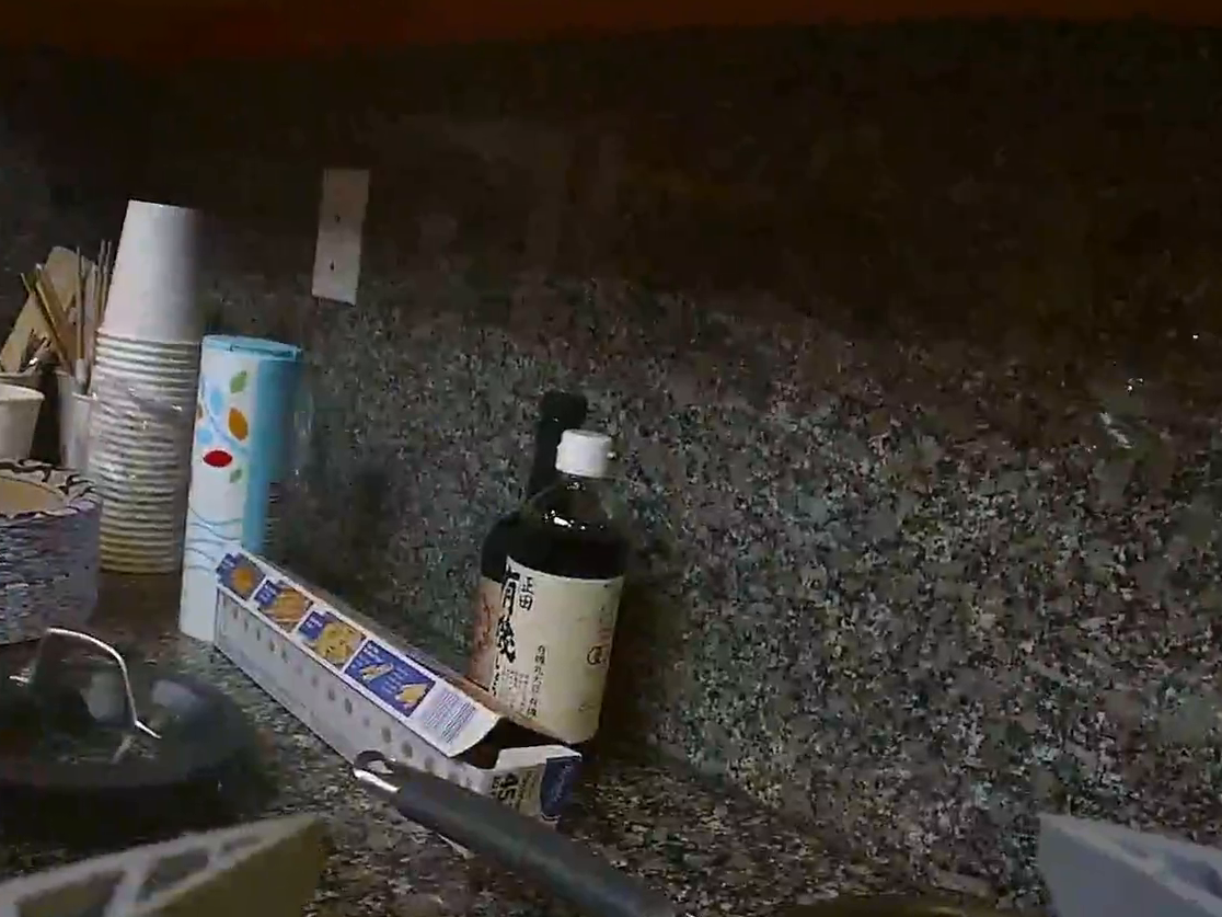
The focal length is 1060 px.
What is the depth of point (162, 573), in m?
0.848
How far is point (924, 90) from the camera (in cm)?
55.0
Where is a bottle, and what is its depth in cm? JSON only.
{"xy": [563, 581], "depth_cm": 59.0}
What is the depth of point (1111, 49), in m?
0.486
